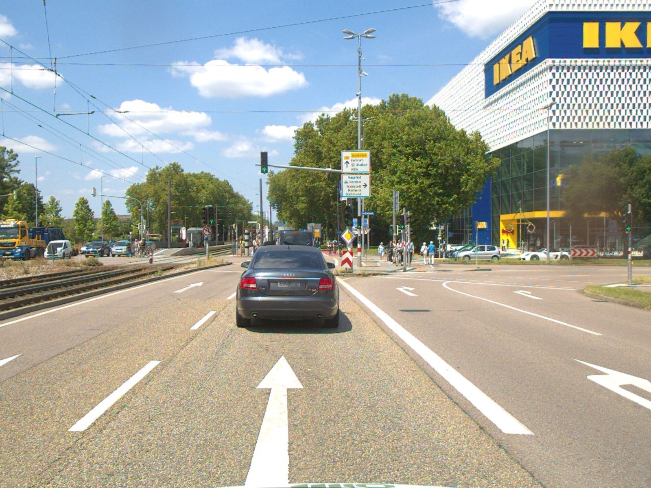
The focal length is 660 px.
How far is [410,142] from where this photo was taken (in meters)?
76.5

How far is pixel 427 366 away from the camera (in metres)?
8.15

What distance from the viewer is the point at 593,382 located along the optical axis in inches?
289

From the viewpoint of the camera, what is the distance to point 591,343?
10.2m

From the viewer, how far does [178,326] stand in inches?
453

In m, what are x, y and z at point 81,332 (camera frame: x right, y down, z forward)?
(-3.98, 1.38, 10.61)

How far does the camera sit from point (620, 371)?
26.4ft

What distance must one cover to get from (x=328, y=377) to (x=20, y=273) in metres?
28.4

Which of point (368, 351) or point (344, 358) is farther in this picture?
point (368, 351)

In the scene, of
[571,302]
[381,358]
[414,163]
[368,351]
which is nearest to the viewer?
[381,358]

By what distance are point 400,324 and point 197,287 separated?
1053cm

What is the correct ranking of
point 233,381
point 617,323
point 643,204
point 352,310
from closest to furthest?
point 233,381 → point 617,323 → point 352,310 → point 643,204

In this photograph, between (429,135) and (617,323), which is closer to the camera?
(617,323)

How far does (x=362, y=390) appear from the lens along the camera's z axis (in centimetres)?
684

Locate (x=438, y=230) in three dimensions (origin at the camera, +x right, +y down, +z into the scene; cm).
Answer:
(1252, -140, 7352)

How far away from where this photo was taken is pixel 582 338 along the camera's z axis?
35.6 feet

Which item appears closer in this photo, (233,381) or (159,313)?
(233,381)

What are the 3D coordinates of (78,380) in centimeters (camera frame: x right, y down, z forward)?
(-268, 141, 707)

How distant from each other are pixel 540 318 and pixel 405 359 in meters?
6.00

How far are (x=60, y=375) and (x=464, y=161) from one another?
71.7 m

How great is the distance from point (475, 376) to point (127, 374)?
3.96 meters

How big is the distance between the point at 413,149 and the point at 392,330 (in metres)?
67.0

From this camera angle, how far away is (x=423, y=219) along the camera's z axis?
76.8 m
